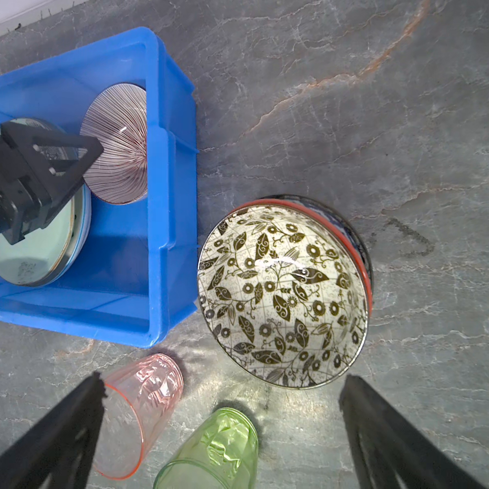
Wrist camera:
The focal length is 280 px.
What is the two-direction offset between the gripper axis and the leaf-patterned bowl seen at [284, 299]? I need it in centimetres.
5.4cm right / 5.9cm down.

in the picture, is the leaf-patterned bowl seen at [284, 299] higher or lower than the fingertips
Higher.

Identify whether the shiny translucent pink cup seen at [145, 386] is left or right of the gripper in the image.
Left.

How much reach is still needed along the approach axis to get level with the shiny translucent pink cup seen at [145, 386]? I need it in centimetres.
11.8cm.

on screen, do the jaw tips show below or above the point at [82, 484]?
Above.

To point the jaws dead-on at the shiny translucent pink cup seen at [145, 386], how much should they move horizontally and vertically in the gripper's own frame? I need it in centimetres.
7.3cm left / 15.8cm down.

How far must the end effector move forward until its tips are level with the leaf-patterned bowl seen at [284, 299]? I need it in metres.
0.118m.

